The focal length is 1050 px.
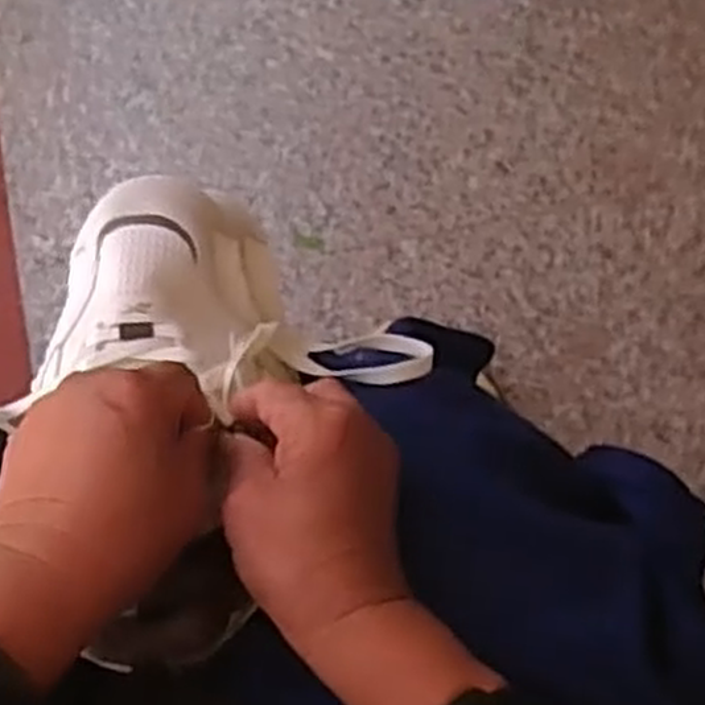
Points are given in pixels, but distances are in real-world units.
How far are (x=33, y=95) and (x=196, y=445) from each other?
2.479 ft

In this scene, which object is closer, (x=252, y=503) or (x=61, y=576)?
(x=61, y=576)

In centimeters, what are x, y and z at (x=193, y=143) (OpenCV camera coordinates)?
(-16.1, -21.2, 105.9)

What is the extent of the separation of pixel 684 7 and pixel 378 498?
97.8cm

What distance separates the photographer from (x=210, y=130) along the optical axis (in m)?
1.068

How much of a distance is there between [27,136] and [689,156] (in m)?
0.677

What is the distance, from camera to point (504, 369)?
97.4 cm

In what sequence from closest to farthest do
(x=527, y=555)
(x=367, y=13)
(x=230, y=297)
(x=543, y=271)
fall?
(x=527, y=555) → (x=230, y=297) → (x=543, y=271) → (x=367, y=13)

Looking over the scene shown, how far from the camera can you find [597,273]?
1.031m

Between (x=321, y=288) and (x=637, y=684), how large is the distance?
0.609m

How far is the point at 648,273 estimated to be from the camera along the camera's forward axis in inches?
40.89

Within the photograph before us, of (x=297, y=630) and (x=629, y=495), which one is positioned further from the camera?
(x=629, y=495)

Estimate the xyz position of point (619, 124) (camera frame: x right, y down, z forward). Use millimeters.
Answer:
(277, -237, 1103)

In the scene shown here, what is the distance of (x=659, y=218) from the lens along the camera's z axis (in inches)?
41.91

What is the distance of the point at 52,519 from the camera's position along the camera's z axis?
354 mm

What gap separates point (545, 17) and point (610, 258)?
0.998ft

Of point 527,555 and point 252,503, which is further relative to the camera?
point 527,555

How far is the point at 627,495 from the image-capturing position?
544 millimetres

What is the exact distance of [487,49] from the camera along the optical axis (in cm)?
114.1

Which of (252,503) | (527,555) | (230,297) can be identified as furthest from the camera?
(230,297)

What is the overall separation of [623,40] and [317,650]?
0.964 metres

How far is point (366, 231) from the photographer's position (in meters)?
1.028

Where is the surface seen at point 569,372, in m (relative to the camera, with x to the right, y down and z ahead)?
(0.200, 0.019, 0.981)
